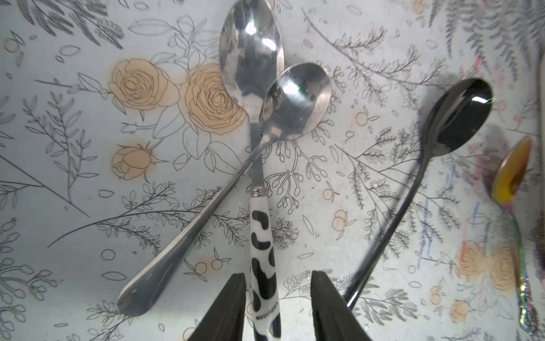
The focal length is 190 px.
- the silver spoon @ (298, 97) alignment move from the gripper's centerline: right: 0.012m, up: 0.074m
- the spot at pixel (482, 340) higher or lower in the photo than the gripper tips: lower
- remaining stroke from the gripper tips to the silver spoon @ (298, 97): 0.050m
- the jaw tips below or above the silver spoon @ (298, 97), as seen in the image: below
